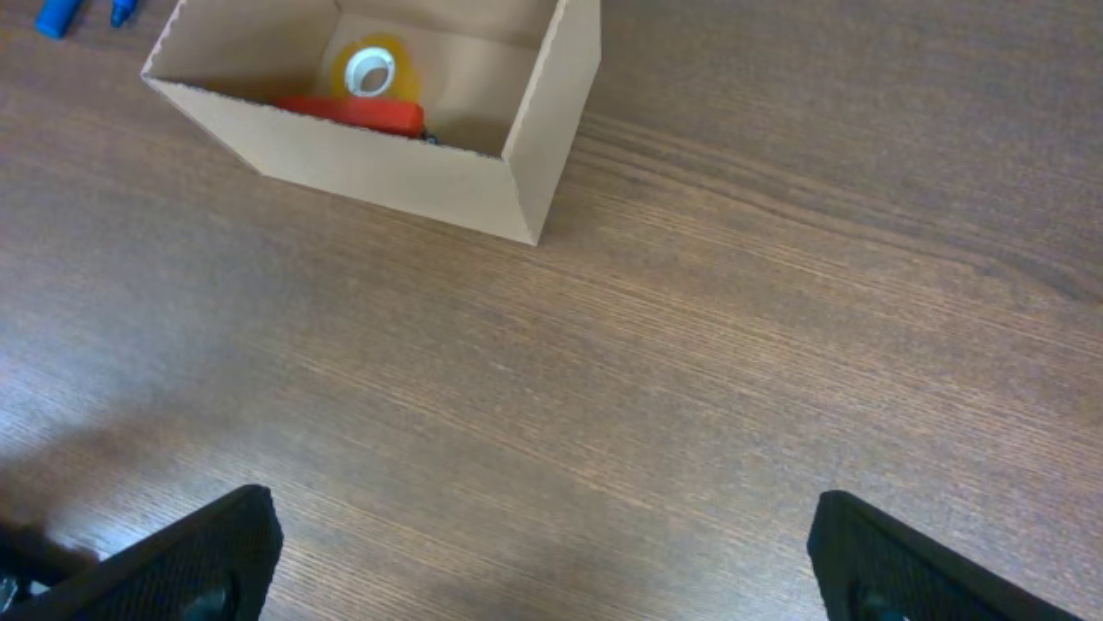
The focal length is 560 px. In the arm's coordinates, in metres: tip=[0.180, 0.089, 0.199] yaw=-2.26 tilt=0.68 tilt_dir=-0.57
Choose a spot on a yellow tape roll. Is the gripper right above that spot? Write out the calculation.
Yellow tape roll: at (404, 76)
Spot straight below the gripper: (587, 472)
Offset right in the image: about -0.117 m
Offset up in the image: about 0.246 m
Image right, in the arm's axes = (cos(yaw), sin(yaw)) = (cos(-2.26), sin(-2.26)) = (-0.636, -0.772)
Image up, in the arm's axes = (-sin(yaw), cos(yaw)) = (0.772, -0.636)
Move = offset right * image right + offset up * image up = -0.117 * (-0.636, -0.772) + 0.246 * (0.772, -0.636) = (0.264, -0.066) m
New position = tip + move = (0.180, 0.089) + (0.264, -0.066) = (0.444, 0.023) m
Distance to move = sqrt(0.264^2 + (-0.066)^2) = 0.272 m
Lined up (within 0.02 m)? 0.272 >= 0.02, so no
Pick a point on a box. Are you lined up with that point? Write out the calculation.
Box: at (504, 52)
Spot straight below the gripper: (587, 472)
Offset right in the image: about -0.053 m
Offset up in the image: about 0.265 m
Image right, in the arm's axes = (cos(yaw), sin(yaw)) = (cos(-2.26), sin(-2.26)) = (-0.636, -0.772)
Image up, in the arm's axes = (-sin(yaw), cos(yaw)) = (0.772, -0.636)
Move = offset right * image right + offset up * image up = -0.053 * (-0.636, -0.772) + 0.265 * (0.772, -0.636) = (0.238, -0.128) m
New position = tip + move = (0.180, 0.089) + (0.238, -0.128) = (0.418, -0.039) m
Distance to move = sqrt(0.238^2 + (-0.128)^2) = 0.270 m
Lined up (within 0.02 m)? 0.270 >= 0.02, so no
